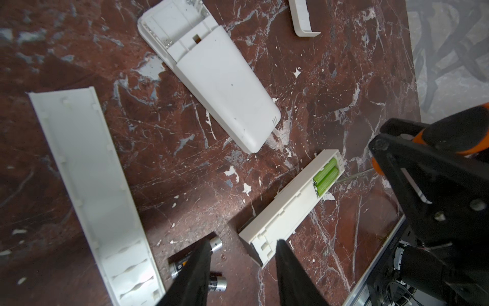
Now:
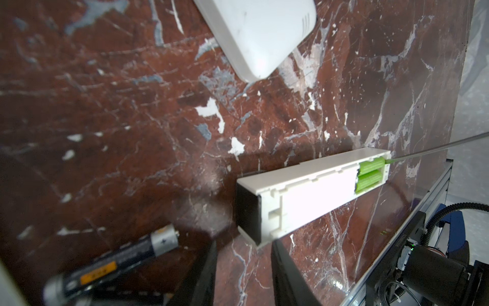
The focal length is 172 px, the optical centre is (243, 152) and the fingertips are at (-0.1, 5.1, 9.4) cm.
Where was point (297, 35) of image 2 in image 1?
[271, 127]
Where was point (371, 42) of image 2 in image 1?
[324, 106]
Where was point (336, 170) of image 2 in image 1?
[296, 196]
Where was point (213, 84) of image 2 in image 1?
[231, 158]
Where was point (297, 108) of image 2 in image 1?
[279, 159]
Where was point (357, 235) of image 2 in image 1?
[346, 240]
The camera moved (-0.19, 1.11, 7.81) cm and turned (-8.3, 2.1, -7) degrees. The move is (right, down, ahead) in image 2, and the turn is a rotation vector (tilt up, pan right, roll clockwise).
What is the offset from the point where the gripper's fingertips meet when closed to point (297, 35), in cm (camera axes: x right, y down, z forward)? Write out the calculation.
In image 1: (271, 127)
Lens distortion: small, but non-square pixels can throw off triangulation
Depth by eye ≈ 8.5 cm
Right of the camera ≈ 2.6 cm
Down from the camera ≈ -5.4 cm
From the fingertips = (right, down, depth) - fingertips = (2.6, -5.4, 8.5) - (-0.1, 5.1, 9.4) = (2.7, -10.5, -0.9) cm
Between the fingers? no
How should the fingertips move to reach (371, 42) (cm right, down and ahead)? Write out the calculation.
In image 1: (324, 106)
Lens distortion: small
With the camera's turn undone = (324, 106) rotated by (8.3, -2.1, 7) degrees = (327, 90)
Parallax in y = 90 - 42 = 48 px
Pixels from centre = 90 - 152 = -62 px
Depth = (focal length × move down - pixels from centre × move ahead) / parallax = (172 × 1.11 - (-62) × 7.81) / 48 = (190.92 - (-484.22)) / 48 = 675.14 / 48 = 14.1 cm
Right of the camera ≈ 10.5 cm
Down from the camera ≈ -8.5 cm
From the fingertips = (right, down, depth) - fingertips = (10.5, -8.5, 14.1) - (-0.1, 5.1, 9.4) = (10.6, -13.6, 4.7) cm
Between the fingers? no
